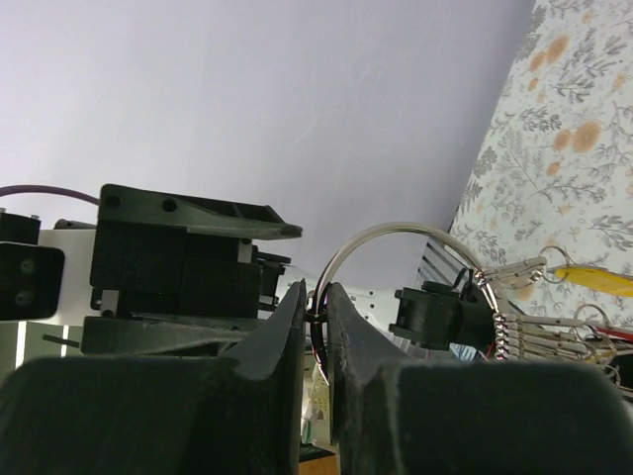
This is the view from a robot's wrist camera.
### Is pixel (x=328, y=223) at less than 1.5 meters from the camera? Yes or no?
yes

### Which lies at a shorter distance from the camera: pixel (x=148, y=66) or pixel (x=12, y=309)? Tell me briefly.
Pixel (x=12, y=309), it seems.

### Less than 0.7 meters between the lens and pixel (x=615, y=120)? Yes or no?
yes

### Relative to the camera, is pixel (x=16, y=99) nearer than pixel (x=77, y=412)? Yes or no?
no

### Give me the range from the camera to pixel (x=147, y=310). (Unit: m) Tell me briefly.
The camera is 0.236 meters from pixel (x=147, y=310).

